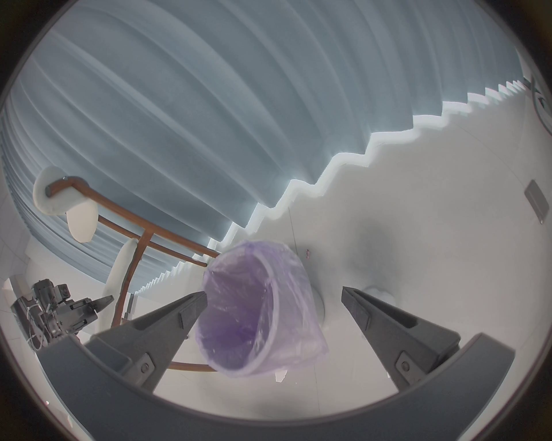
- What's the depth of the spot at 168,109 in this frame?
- About 0.296 meters.
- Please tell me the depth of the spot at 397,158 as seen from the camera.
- Around 0.412 meters.
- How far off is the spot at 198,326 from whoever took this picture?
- Roughly 0.245 meters.
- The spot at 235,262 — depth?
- That's 0.280 meters.
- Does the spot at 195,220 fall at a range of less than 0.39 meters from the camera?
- No
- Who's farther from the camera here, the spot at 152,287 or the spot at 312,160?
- Probably the spot at 152,287.
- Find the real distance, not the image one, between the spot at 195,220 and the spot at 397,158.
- Straight line: 0.898 meters.
